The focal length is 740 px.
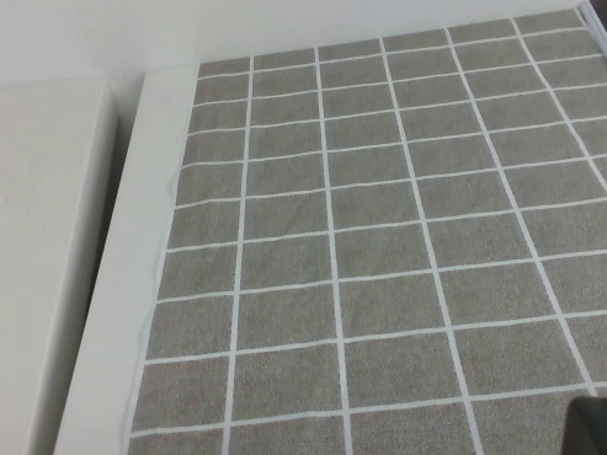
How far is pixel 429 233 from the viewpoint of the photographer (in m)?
0.379

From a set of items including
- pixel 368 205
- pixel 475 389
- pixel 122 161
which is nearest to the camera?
pixel 475 389

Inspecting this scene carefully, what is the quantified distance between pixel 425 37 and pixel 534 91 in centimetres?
11.2

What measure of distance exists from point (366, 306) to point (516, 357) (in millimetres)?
72

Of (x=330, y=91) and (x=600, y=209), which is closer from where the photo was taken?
(x=600, y=209)

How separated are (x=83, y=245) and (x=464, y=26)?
1.045ft

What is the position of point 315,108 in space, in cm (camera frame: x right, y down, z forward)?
(0.8, -7.8, 49.5)

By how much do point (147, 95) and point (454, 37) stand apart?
22.6 cm

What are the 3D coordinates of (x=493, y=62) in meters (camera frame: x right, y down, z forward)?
(0.128, -0.112, 0.508)

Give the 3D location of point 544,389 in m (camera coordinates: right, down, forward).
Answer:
(0.096, 0.065, 0.293)

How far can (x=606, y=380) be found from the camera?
29.2 centimetres

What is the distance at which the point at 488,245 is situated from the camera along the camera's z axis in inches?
14.36

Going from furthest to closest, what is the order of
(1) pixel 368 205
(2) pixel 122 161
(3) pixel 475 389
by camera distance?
(2) pixel 122 161 → (1) pixel 368 205 → (3) pixel 475 389

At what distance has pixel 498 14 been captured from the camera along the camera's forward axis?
558 millimetres

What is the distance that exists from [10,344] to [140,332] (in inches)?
2.47

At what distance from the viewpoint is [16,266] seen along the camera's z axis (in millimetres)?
406

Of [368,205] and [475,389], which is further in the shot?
[368,205]

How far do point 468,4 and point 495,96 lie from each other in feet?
0.368

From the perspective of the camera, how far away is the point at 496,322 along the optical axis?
324mm

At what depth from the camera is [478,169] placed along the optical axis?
0.416m

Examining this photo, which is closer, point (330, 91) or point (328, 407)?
point (328, 407)

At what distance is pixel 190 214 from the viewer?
422 mm

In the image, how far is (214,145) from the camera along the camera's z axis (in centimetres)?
47.7
